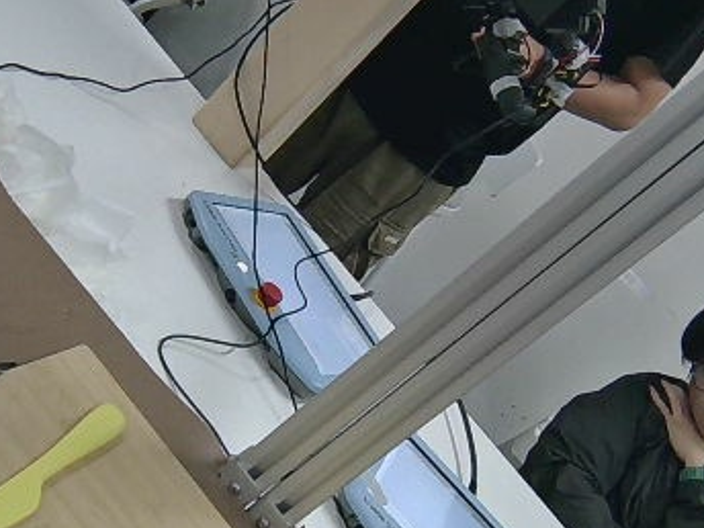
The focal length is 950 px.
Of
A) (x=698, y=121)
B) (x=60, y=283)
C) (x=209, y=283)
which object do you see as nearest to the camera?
(x=698, y=121)

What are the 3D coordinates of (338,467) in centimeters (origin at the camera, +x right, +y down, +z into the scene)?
(-0.9, 14.0, 64.1)

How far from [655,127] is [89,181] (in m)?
0.67

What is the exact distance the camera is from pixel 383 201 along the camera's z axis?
5.507 ft

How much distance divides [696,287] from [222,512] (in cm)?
202.3

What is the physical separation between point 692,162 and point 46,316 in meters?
0.44

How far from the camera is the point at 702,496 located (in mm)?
1397

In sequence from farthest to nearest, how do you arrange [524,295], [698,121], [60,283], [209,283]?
[209,283] → [60,283] → [524,295] → [698,121]

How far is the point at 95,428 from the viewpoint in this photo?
23.11 inches

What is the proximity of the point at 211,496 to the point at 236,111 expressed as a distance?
763mm

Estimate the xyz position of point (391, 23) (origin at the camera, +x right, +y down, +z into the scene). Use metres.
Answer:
(0.053, -0.317, 1.282)

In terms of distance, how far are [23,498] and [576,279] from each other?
34.3cm

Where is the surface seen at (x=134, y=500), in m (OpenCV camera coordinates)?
(-0.136, 0.148, 0.580)

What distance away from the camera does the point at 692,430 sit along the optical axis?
4.880ft

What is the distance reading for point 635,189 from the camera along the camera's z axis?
551 mm

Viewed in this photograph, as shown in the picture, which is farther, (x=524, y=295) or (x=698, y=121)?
(x=524, y=295)

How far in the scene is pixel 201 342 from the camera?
97.9 cm

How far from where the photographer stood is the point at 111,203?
1.04 meters

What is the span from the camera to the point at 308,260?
1240 mm

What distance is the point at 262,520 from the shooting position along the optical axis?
0.66m

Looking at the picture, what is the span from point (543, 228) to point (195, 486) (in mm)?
286

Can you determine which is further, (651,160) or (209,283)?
(209,283)

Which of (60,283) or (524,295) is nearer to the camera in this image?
(524,295)
